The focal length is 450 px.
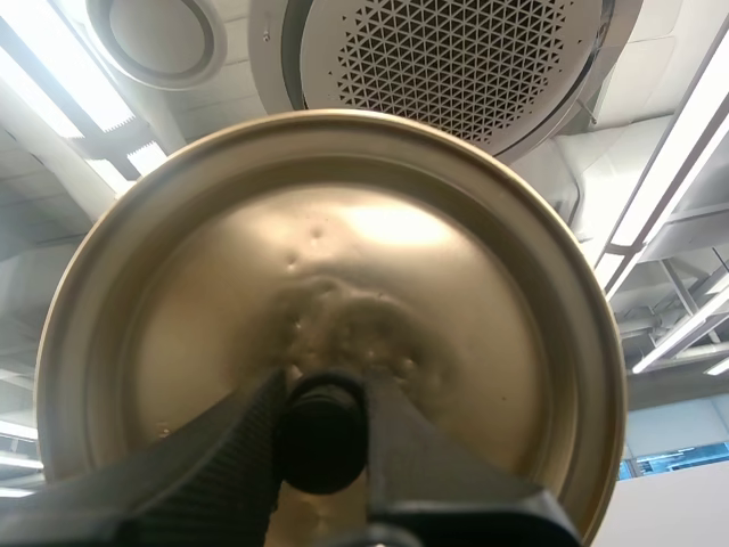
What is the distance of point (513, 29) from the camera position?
39.35 inches

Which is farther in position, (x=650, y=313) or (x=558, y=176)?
(x=650, y=313)

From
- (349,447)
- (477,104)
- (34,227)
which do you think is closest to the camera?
(349,447)

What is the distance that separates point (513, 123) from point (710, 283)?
276.3 cm

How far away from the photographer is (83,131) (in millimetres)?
1183

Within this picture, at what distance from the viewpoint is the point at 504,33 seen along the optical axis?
3.294ft

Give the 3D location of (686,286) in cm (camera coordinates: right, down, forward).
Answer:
(228.2, 10.6, 319.3)

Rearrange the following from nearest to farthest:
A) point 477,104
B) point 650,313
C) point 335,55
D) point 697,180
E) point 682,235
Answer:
1. point 335,55
2. point 477,104
3. point 697,180
4. point 682,235
5. point 650,313

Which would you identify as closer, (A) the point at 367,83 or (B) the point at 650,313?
(A) the point at 367,83

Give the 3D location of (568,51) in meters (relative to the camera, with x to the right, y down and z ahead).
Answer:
(0.482, -0.541, 1.077)

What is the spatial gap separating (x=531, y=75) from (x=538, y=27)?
0.130m

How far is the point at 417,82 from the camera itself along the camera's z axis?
3.567 ft

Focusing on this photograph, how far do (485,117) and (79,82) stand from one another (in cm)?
104.4

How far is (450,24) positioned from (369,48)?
0.185 m

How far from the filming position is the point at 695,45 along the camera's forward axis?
1.683 metres

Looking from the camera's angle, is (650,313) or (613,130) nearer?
(613,130)

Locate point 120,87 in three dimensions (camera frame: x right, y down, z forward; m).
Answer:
(-0.661, -0.484, 1.148)

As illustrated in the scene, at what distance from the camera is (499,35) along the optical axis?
39.68 inches

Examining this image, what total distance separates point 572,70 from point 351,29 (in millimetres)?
585

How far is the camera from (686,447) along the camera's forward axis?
377.1cm

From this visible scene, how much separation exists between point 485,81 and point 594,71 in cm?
30.1

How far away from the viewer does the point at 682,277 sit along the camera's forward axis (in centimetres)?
320.4

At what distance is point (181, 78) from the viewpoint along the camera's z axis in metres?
1.139
